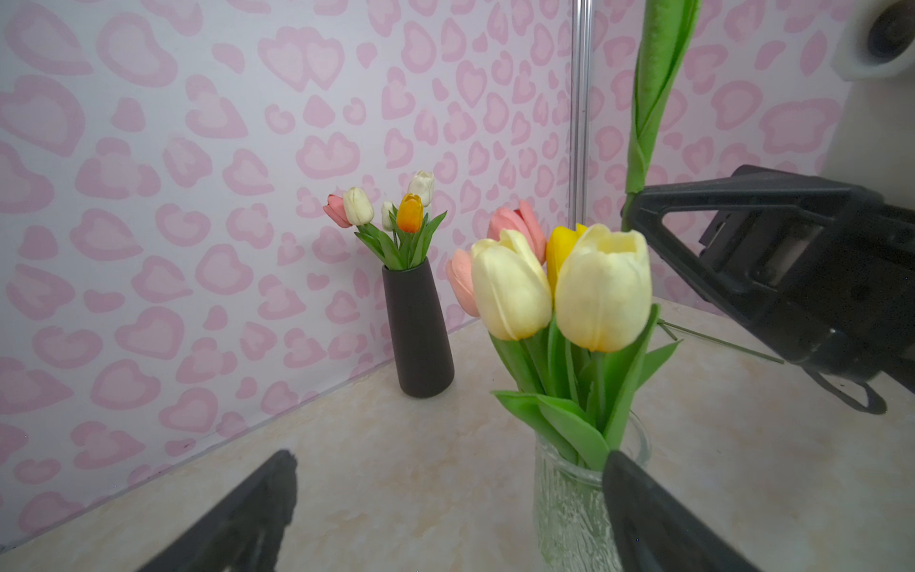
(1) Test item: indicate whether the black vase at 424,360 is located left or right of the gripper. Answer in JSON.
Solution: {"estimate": "left"}
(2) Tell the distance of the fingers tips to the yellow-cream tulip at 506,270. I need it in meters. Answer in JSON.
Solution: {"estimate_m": 0.071}
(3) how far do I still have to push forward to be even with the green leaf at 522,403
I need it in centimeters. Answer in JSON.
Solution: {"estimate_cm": 4.8}
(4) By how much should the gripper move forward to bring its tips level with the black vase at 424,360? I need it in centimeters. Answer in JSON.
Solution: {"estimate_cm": 34.0}
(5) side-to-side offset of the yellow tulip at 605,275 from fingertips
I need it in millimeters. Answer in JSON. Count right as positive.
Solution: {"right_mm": 55}
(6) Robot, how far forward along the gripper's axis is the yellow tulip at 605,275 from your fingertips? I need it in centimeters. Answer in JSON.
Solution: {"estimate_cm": 3.5}
